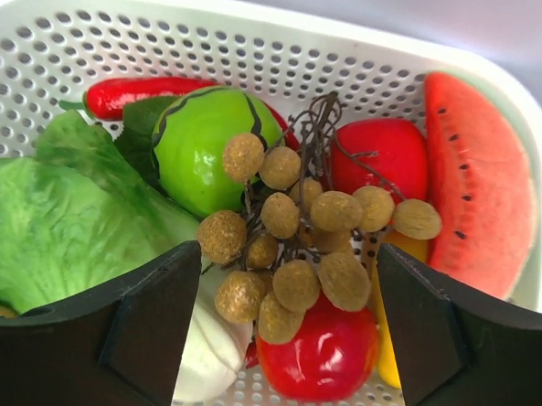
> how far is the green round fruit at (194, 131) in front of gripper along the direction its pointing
Ignoring sideways offset, the green round fruit is ahead of the fingertips along the gripper's axis by 70 mm.
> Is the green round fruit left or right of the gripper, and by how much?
The off-center distance of the green round fruit from the gripper centerline is 50 mm to the left.
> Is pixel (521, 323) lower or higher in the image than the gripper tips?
In the image, pixel (521, 323) appears lower than the gripper tips.
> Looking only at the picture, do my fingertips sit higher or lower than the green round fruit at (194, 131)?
The fingertips are lower in the picture.
